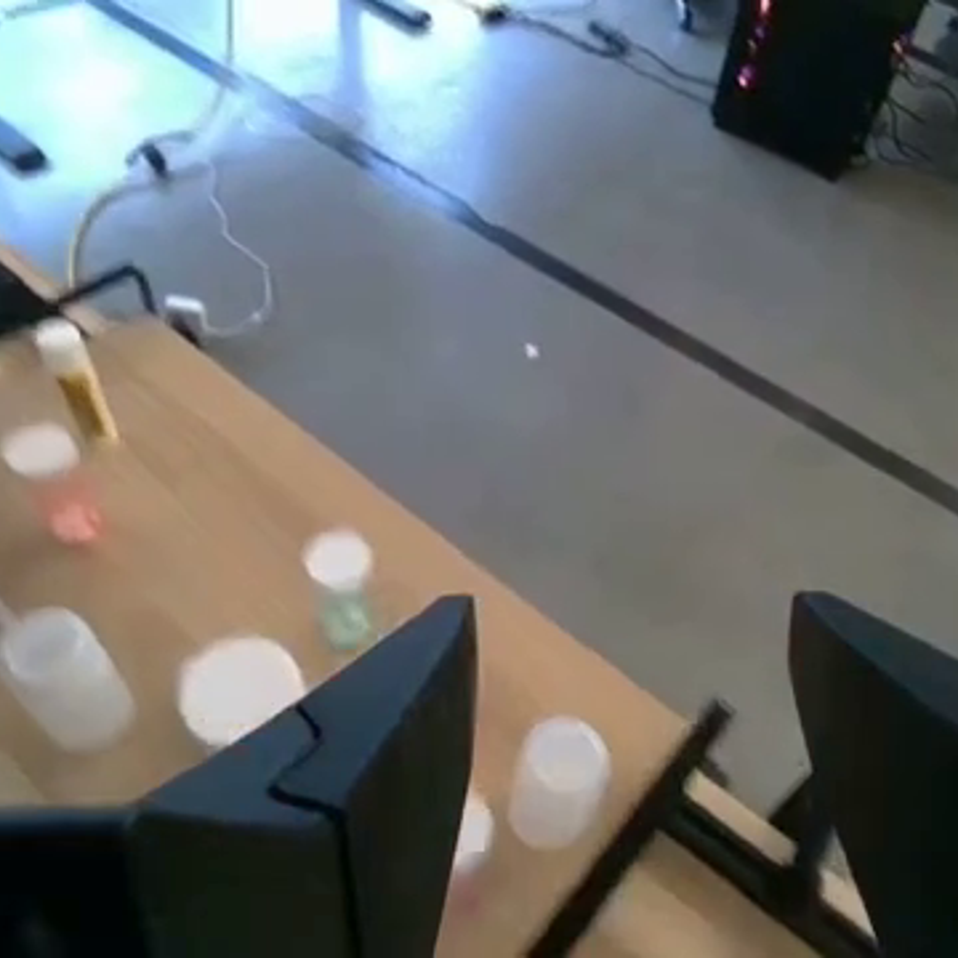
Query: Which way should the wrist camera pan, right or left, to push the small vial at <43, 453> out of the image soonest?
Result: right
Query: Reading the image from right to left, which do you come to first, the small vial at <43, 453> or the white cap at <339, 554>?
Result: the white cap
